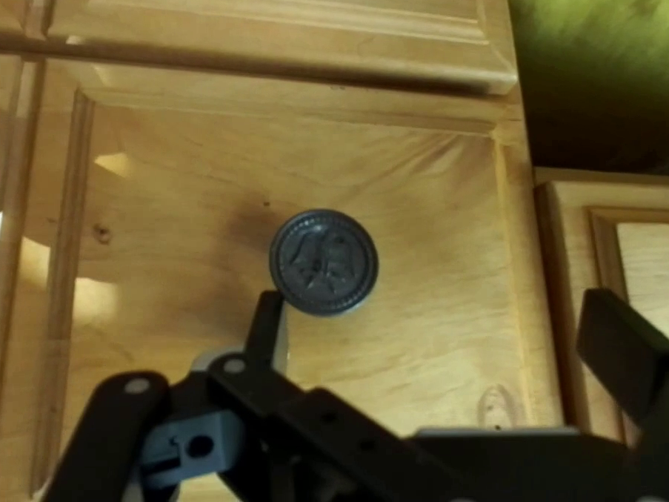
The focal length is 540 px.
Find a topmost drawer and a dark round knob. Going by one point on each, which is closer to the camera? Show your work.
Topmost drawer: pixel (360, 24), depth ≈ 20.4 cm
Dark round knob: pixel (324, 258), depth ≈ 15.2 cm
Depths: 15.2 < 20.4
Answer: dark round knob
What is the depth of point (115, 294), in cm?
15.6
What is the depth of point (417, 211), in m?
0.184
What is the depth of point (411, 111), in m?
0.199
